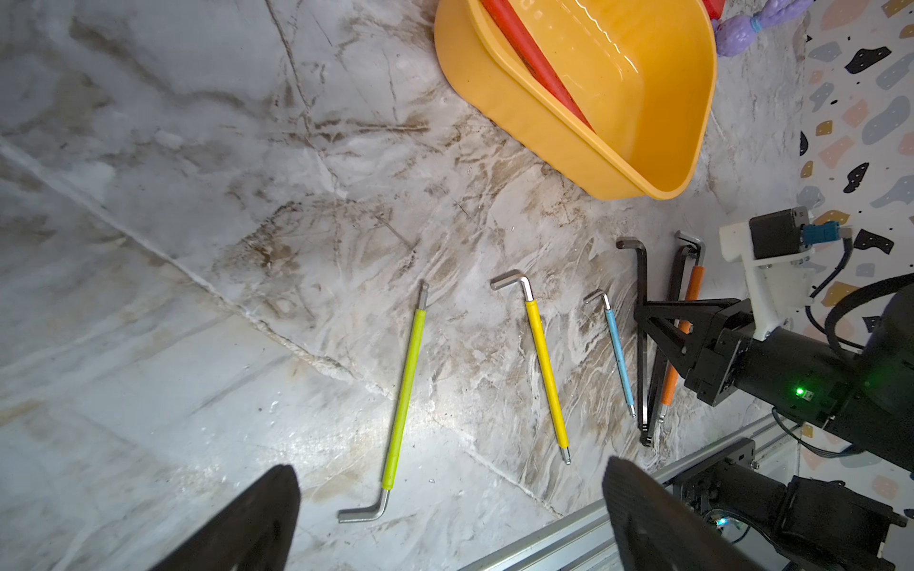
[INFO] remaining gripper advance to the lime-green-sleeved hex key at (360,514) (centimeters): 7.3
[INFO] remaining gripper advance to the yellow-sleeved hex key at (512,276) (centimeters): 18.3
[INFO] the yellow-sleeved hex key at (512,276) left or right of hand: right
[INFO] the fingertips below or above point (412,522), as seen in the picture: above
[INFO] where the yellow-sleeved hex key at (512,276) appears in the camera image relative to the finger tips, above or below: above
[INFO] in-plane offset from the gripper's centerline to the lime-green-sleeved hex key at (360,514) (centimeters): left: 6.4, down: 13.8
